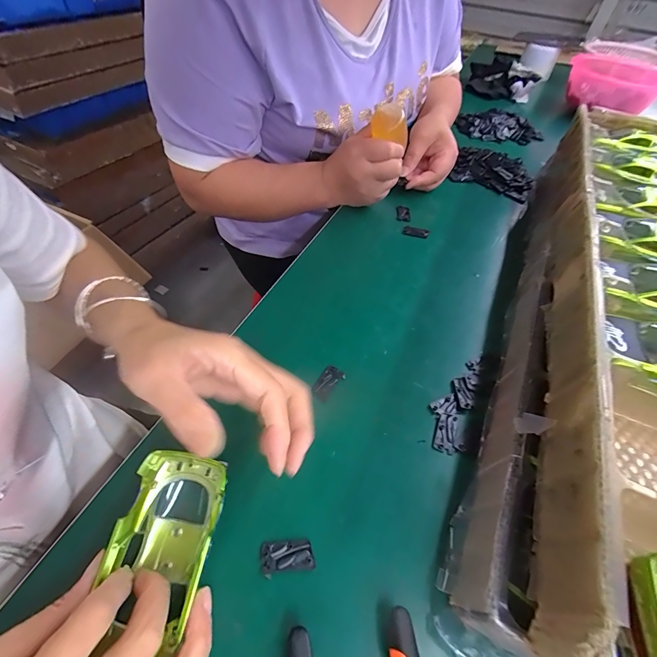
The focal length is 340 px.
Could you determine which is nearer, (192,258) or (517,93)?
(517,93)

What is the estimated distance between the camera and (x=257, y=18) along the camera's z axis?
382mm

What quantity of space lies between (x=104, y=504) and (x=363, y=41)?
601mm

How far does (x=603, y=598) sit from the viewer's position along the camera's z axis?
0.14m

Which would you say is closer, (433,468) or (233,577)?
(233,577)

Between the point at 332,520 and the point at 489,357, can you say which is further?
the point at 489,357

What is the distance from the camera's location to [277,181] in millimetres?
474

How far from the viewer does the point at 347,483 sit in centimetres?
25.5

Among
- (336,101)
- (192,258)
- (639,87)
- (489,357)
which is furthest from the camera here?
(192,258)

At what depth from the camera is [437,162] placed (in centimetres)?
48.3

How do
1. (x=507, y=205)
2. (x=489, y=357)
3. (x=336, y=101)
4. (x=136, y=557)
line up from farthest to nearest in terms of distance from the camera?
(x=507, y=205) → (x=336, y=101) → (x=489, y=357) → (x=136, y=557)

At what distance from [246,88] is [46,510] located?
18.65 inches

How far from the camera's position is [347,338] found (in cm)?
33.9

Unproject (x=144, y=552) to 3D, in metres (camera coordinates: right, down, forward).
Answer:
(-0.115, 0.140, 0.214)

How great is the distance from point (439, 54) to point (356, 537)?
0.70m

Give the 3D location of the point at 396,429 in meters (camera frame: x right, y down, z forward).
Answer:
(0.056, 0.084, 0.283)

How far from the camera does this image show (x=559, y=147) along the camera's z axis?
474 mm

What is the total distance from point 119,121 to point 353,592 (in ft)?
4.36

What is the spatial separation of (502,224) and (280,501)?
1.484ft

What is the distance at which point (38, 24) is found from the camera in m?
0.85

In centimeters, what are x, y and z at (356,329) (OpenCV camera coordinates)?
(2.8, 0.1, 34.6)

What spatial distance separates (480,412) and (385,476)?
0.328ft

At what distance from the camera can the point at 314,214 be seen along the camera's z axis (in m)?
0.59
